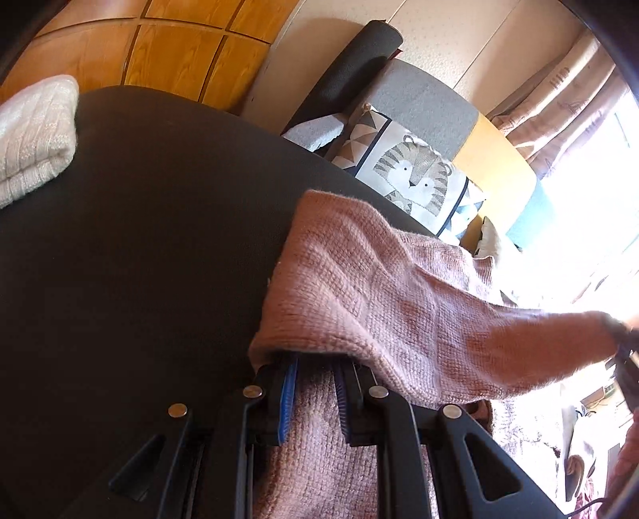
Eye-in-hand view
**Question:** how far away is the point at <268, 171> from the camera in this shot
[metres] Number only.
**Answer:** 0.25

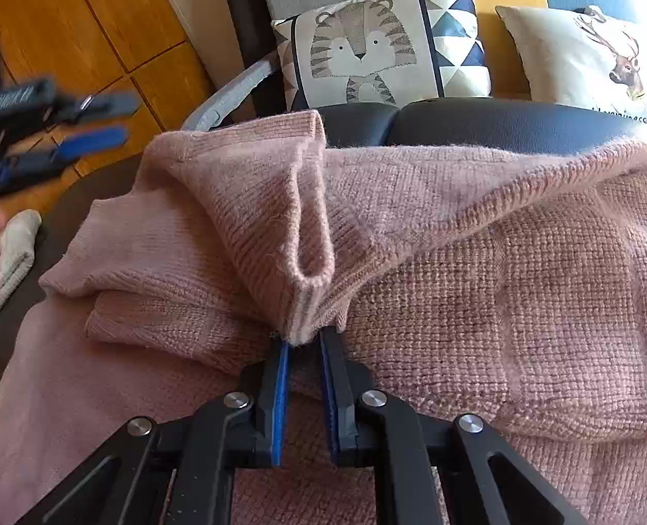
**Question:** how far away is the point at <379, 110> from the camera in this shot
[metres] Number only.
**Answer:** 0.29

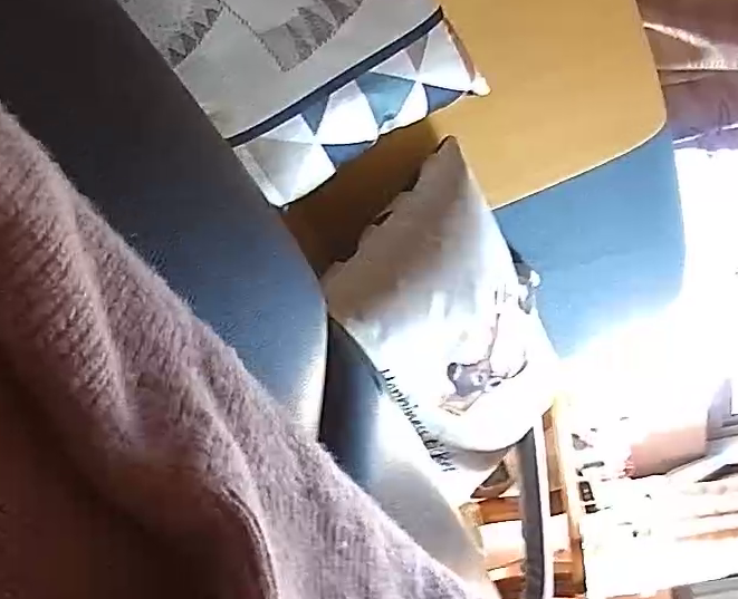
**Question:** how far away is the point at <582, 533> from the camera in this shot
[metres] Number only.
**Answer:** 1.35

